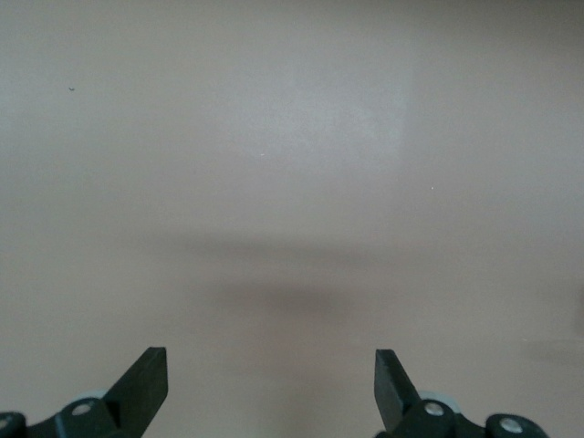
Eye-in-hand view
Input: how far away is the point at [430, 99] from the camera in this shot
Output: 54.0 centimetres
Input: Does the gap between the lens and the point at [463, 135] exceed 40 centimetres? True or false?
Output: true
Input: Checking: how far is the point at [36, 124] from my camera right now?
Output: 55.2 centimetres
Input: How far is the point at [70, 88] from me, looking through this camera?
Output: 54.4 centimetres
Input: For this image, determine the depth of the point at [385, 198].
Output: 56.4 centimetres
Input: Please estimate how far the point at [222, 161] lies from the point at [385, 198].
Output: 26.6 centimetres
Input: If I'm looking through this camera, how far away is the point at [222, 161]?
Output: 55.8 centimetres
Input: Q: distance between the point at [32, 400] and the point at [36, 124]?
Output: 47.9 centimetres
